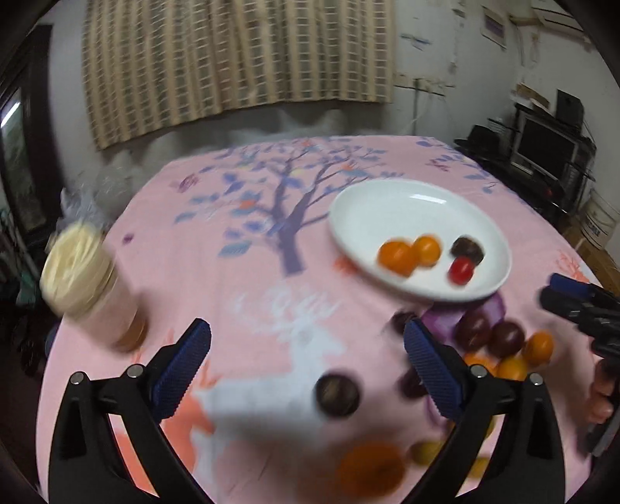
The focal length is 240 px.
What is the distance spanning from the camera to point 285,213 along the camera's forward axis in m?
0.355

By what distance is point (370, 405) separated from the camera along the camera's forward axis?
0.157 m

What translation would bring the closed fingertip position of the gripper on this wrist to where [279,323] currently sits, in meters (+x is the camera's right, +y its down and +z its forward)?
(-0.025, 0.030, 0.088)

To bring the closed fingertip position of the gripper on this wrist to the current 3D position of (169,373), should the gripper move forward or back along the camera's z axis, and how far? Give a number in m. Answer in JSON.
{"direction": "back", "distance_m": 0.064}

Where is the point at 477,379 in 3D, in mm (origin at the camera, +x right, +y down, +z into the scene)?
(58, 42, 57)

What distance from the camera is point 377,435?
0.137 metres

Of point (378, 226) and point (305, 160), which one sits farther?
point (305, 160)

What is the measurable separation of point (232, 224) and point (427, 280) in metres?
0.273

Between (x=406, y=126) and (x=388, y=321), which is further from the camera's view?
(x=406, y=126)

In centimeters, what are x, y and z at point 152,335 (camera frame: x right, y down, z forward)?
(-16.2, 8.5, 20.2)

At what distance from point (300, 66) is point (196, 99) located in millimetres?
443

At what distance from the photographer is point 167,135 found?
890 millimetres

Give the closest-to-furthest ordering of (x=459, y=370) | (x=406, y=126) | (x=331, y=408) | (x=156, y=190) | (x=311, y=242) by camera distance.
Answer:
(x=459, y=370) → (x=331, y=408) → (x=311, y=242) → (x=156, y=190) → (x=406, y=126)

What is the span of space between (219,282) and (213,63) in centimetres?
87.1

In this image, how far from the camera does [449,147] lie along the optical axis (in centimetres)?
61.6

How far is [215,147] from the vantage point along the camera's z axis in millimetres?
994

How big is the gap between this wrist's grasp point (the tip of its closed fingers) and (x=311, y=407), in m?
0.088

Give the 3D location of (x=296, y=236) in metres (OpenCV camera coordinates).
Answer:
(-0.014, -0.024, 0.313)

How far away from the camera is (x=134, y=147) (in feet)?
2.847

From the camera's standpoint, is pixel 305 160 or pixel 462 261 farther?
pixel 305 160

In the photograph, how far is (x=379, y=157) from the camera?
54.5 centimetres

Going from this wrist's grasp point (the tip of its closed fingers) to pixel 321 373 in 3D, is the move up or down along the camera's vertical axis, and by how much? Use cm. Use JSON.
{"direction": "down", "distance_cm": 6.4}

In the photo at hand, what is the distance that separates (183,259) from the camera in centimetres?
28.3

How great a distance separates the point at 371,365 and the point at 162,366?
0.167 metres

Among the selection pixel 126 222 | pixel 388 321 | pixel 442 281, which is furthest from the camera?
pixel 126 222

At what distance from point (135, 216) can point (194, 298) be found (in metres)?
0.272

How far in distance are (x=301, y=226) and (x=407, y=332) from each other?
24.2cm
